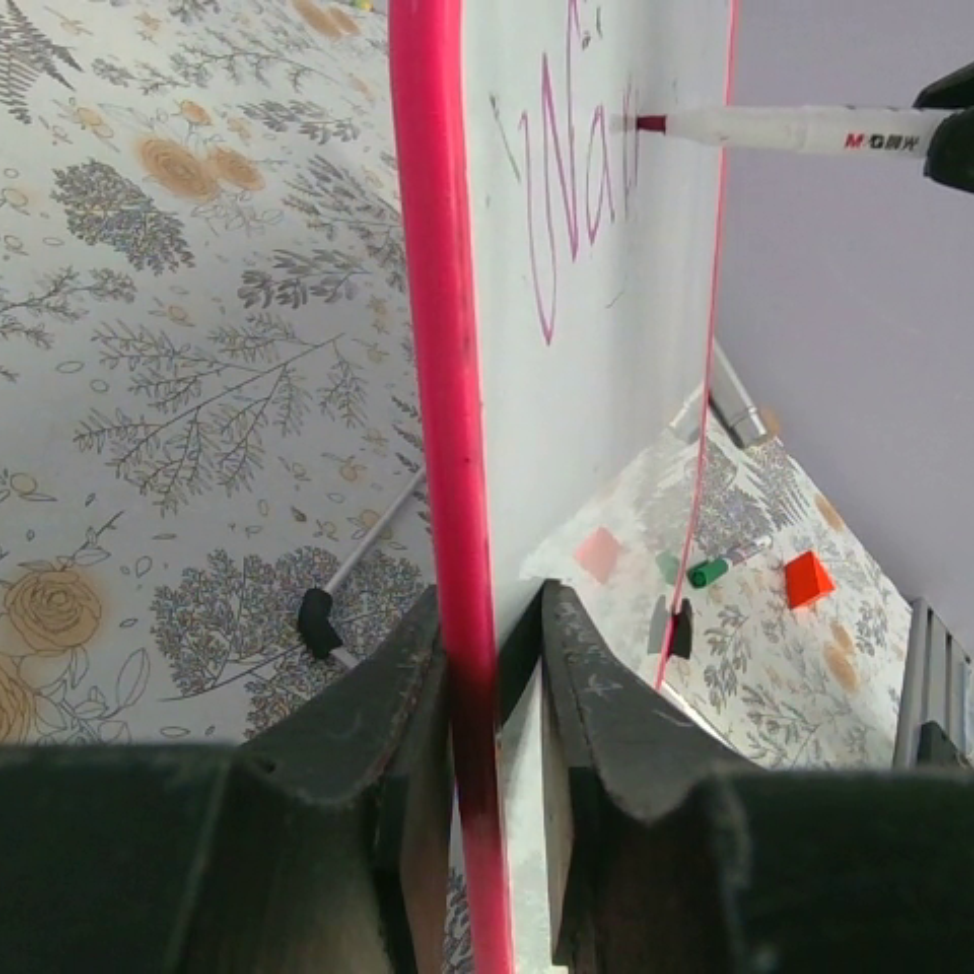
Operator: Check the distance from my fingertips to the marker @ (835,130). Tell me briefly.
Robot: The separation between the fingertips and the marker @ (835,130) measures 12.3 centimeters.
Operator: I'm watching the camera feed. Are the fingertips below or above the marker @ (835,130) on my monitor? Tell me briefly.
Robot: The fingertips appear below the marker @ (835,130) in the photo.
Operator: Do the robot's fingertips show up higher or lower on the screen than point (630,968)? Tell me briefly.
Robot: In the photo, the robot's fingertips appear higher than point (630,968).
